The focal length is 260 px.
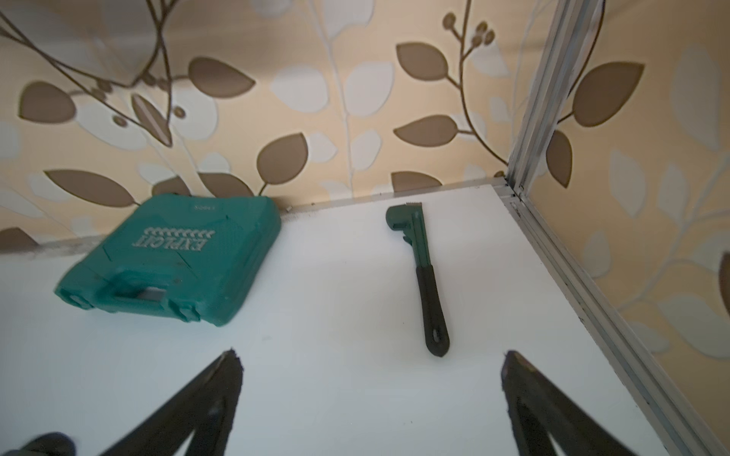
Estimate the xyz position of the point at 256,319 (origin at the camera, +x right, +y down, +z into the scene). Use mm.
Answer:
(-156, 121, 346)

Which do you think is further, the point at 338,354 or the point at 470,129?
the point at 470,129

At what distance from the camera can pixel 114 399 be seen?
29.6 cm

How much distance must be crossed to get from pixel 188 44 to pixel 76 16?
112mm

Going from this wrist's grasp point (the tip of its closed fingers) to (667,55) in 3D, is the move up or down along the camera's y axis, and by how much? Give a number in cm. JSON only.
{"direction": "up", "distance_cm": 18.8}

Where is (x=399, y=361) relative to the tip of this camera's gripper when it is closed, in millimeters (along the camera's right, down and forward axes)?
(33, 97, 196)

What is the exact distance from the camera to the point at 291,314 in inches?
13.60

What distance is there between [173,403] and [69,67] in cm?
47.3

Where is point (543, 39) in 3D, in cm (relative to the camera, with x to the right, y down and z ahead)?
(25.6, -25.4, 37.8)

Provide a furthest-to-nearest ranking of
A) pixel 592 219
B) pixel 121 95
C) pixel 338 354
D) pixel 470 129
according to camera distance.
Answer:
pixel 470 129 > pixel 121 95 > pixel 592 219 > pixel 338 354

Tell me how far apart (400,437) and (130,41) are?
52.8cm

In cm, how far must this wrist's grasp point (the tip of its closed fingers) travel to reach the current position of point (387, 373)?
21.8

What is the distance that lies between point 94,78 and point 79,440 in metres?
0.403

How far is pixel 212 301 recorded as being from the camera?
313 millimetres

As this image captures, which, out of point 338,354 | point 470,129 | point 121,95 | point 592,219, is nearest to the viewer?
point 338,354

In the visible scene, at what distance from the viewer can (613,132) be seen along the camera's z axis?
0.282 m

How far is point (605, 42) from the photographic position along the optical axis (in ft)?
0.895

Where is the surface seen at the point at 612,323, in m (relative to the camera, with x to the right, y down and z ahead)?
(0.301, 0.117, 0.318)

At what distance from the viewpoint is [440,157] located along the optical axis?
500 mm

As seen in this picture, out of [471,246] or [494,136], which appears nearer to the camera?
[471,246]

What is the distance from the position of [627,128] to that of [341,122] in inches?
14.42

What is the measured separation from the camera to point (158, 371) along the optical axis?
1.025ft

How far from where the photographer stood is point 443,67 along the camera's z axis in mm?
399

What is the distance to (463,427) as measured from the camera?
0.807 ft

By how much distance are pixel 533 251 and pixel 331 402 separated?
0.336 m

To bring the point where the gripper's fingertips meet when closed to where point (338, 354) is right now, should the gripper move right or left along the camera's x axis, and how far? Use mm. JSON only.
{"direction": "left", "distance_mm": 39}

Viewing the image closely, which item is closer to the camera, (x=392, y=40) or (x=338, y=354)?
(x=338, y=354)
